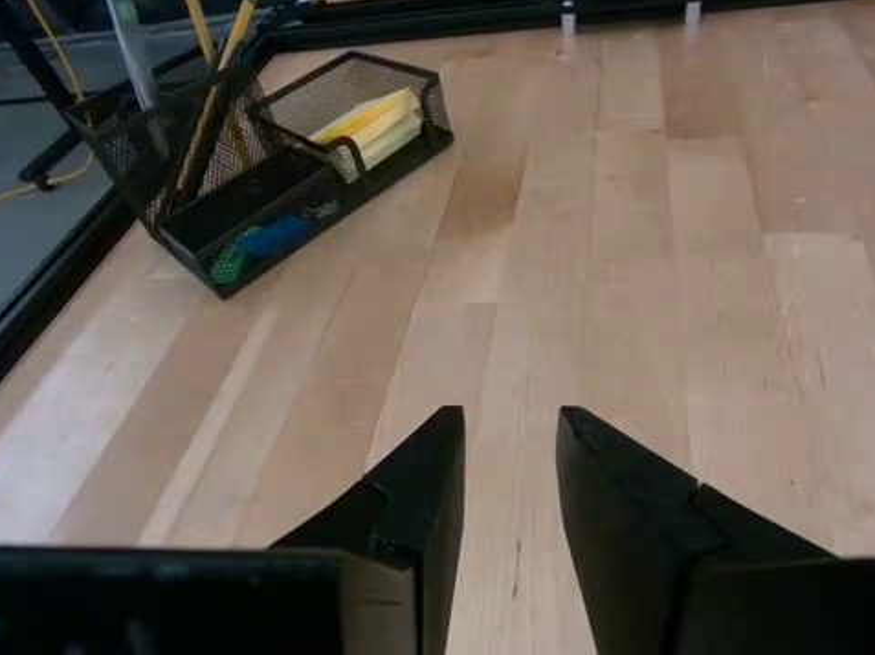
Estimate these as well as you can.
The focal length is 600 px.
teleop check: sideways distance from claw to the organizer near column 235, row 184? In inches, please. 6.4 inches left, more or less.
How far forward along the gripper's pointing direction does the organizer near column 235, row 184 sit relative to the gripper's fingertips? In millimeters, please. Close to 314 millimeters.
